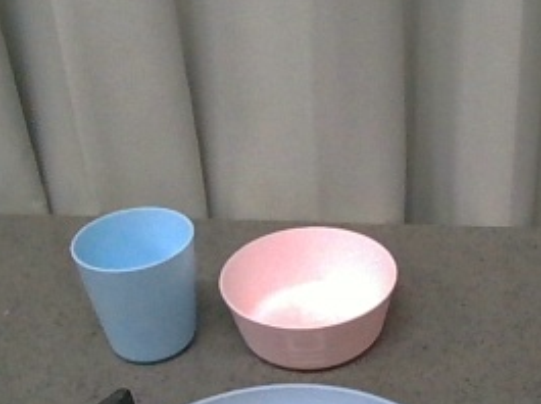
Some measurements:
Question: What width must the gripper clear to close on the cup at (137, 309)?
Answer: around 6.7 centimeters

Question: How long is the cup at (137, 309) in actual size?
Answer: around 10.2 centimeters

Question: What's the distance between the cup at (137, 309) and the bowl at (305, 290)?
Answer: around 13.0 centimeters

